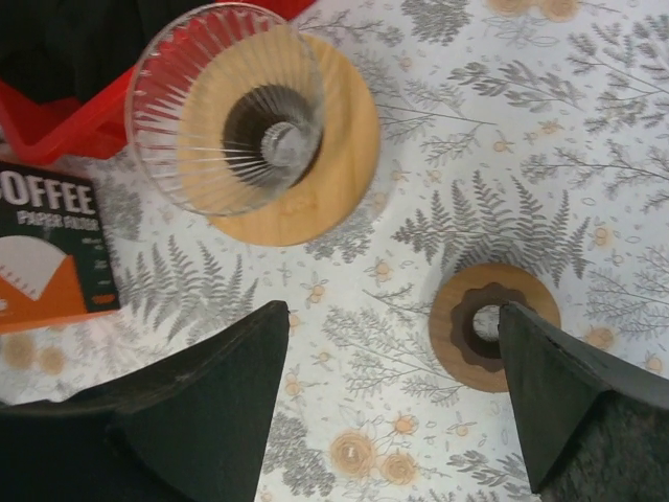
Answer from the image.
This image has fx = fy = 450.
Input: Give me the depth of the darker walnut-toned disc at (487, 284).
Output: 13.5 in
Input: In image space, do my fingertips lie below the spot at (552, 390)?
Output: no
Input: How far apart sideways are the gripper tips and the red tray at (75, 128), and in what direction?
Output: left: 9.8 in
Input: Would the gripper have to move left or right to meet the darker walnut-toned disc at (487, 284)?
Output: right
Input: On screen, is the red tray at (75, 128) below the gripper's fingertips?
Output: no
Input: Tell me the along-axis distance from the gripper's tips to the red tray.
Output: 8.6 in
